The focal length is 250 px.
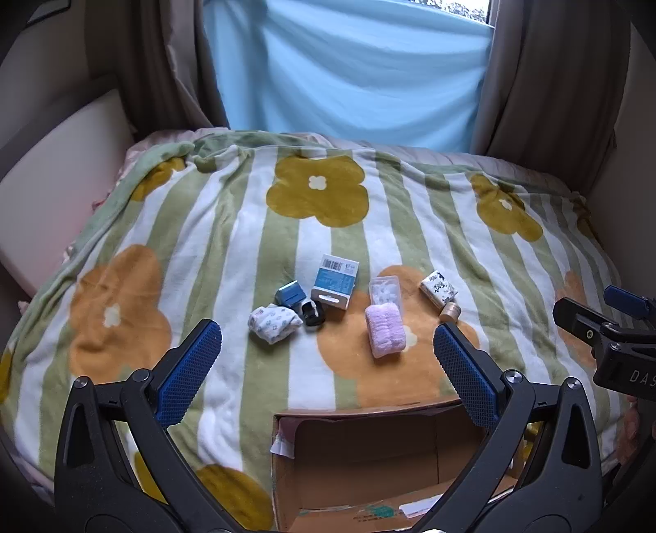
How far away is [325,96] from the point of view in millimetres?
605

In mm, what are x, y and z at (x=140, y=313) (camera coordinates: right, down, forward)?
(-270, 79, 292)

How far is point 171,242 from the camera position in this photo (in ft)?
1.153

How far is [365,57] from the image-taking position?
0.507 meters

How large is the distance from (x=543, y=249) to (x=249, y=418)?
579 mm

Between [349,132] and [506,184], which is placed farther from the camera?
[349,132]

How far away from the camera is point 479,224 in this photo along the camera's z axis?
1.315 ft

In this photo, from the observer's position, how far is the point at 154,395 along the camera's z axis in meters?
0.060

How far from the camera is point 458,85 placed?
0.513m

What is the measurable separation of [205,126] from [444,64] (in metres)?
0.716

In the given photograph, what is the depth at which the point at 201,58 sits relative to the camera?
1.577ft

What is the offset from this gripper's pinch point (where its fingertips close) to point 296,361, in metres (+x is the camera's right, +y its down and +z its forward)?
(-0.033, 0.084, 0.147)

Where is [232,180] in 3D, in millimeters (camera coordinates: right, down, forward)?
(-172, -146, 432)

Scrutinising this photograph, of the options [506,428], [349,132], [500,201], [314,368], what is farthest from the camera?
[349,132]

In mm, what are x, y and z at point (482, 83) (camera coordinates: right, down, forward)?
(449, -505, 487)

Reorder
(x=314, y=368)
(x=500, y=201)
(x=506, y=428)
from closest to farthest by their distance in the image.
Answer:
(x=506, y=428), (x=314, y=368), (x=500, y=201)

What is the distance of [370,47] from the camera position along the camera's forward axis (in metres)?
0.483

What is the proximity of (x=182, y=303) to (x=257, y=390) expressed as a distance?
0.162 m

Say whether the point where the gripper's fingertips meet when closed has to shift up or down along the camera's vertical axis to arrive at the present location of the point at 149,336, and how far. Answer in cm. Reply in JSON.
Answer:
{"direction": "down", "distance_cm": 7.3}

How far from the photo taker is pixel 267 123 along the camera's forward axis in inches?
26.65

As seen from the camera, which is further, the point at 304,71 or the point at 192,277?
the point at 304,71

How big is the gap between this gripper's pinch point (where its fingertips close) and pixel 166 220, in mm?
364

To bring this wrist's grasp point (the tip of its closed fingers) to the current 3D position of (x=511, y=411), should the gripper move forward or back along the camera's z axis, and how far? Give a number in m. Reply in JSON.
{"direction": "back", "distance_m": 0.077}

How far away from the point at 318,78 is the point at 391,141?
28.4 centimetres

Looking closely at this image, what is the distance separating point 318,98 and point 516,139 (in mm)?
611

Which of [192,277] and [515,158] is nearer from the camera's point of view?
[192,277]

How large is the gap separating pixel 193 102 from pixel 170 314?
1.985 feet
